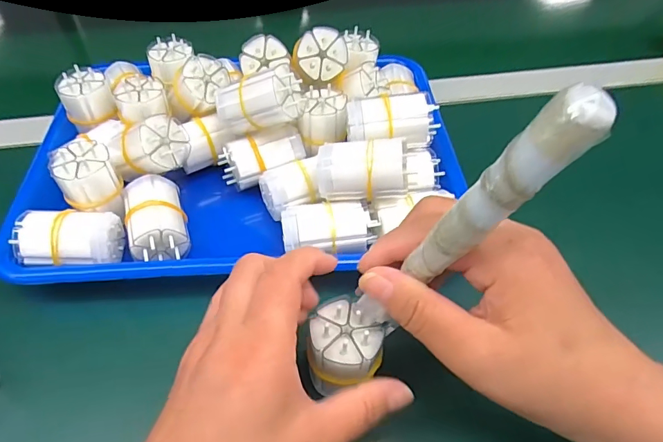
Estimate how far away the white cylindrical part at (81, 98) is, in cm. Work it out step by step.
Endpoints: (73, 65), (100, 123)
Physical size ≈ 5.3 cm
Size in the image = √((100 − 73)² + (123 − 65)²) = 64 px
Focal length ≈ 440 px
Distance = focal length × physical size ÷ size in the image = 440 × 5.3 ÷ 64 = 36.4 cm
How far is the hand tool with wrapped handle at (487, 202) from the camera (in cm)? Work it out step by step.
Endpoints: (375, 321), (607, 91)
Physical size ≈ 13.1 cm
Size in the image = √((607 − 375)² + (321 − 91)²) = 327 px
Distance = focal length × physical size ÷ size in the image = 440 × 13.1 ÷ 327 = 17.6 cm
